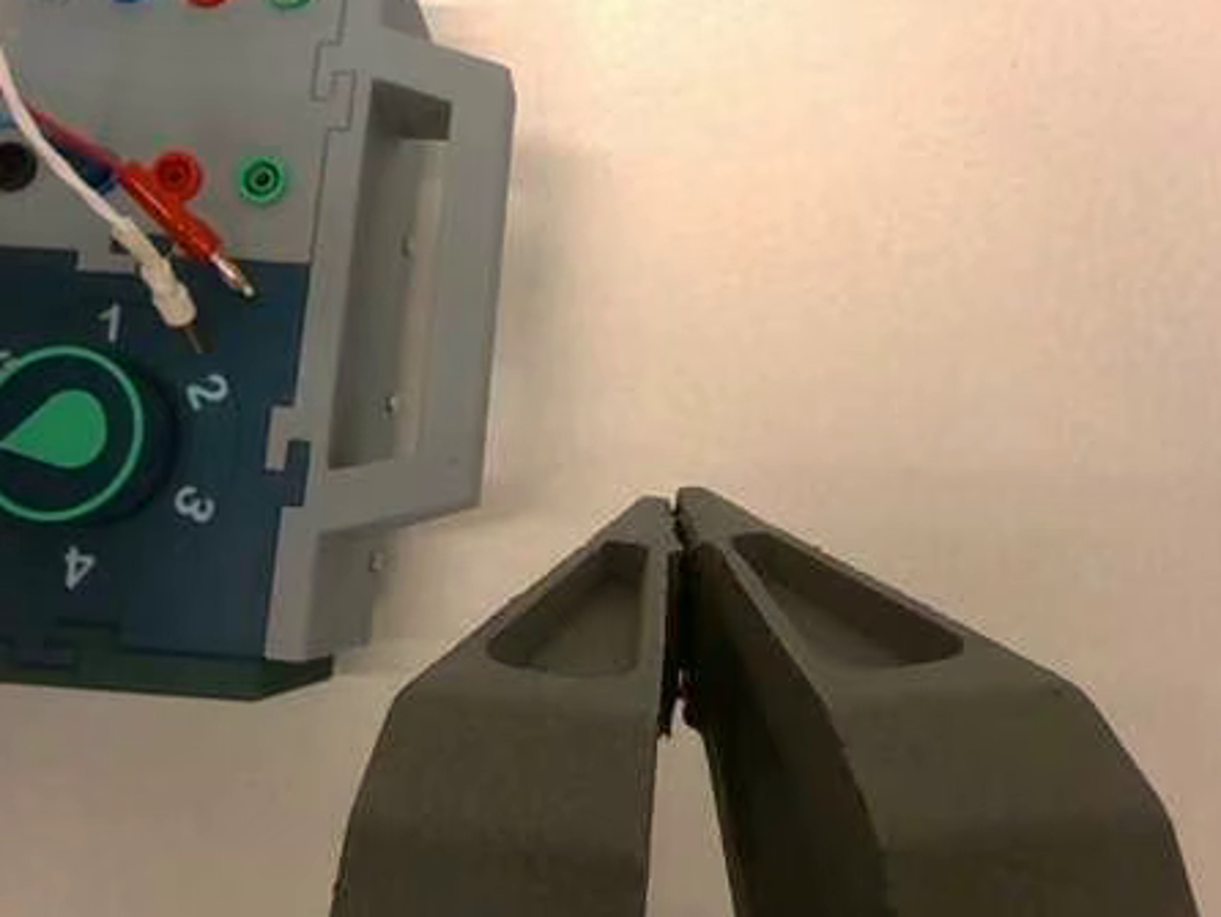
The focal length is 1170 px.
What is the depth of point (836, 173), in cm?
39.4
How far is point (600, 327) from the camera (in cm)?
38.5
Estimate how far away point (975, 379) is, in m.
0.38
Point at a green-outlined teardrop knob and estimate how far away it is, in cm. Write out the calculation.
Position in the image: (53, 447)
Endpoints: (23, 354), (23, 518)
Size in the image = 518 - 354 = 164 px
Real size ≈ 3.9 cm
Depth = focal length · real size / size in the image = 1170 · 3.9 / 164 = 27.8 cm
